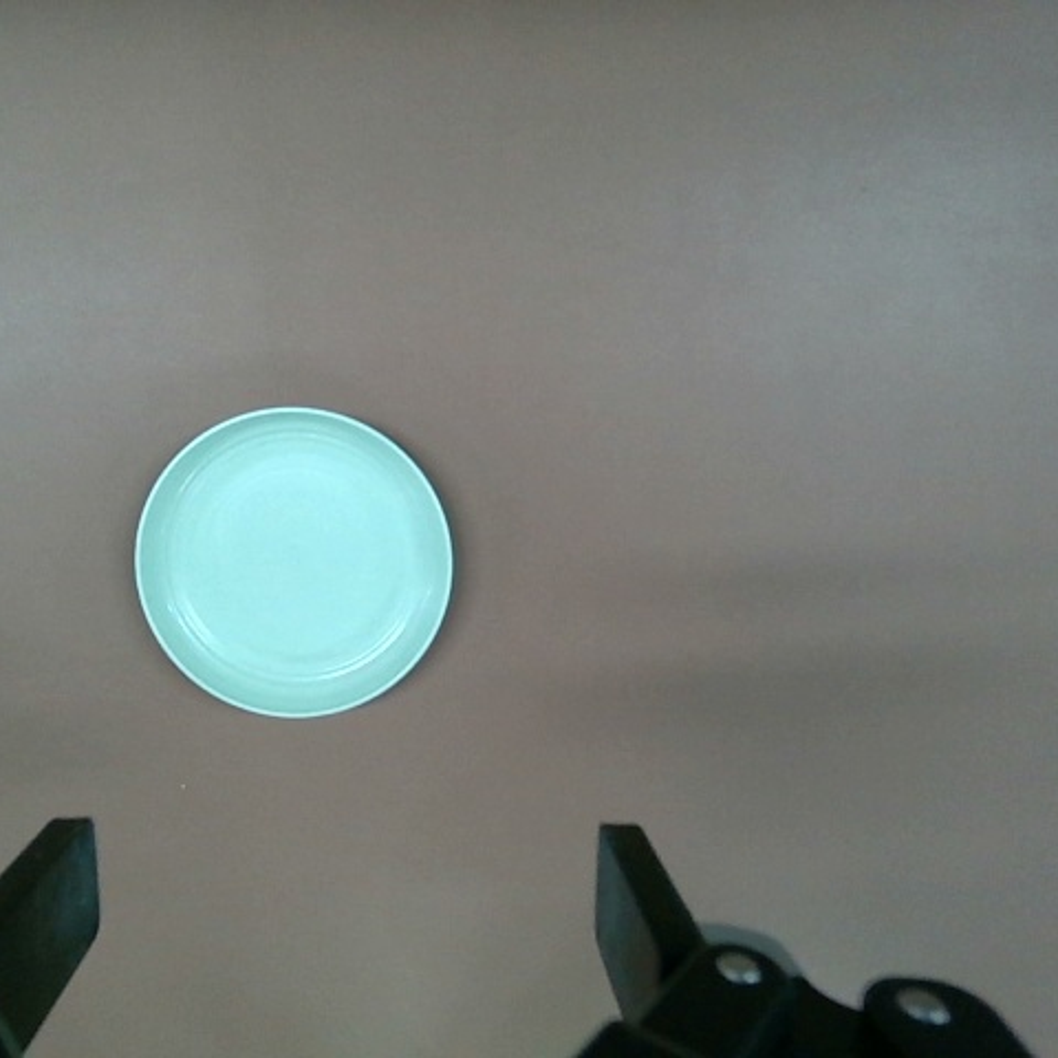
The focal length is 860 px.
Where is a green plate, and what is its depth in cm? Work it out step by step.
Pixel: (296, 563)
Endpoints: (135, 563), (450, 563)
Span in pixels = 450 - 135 = 315 px
Physical span ~ 19.8 cm
Depth = focal length * physical span / span in pixels = 860 * 19.8 / 315 = 54.1 cm
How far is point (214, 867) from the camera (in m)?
0.594
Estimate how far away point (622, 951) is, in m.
0.131
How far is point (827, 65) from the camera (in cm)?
51.7
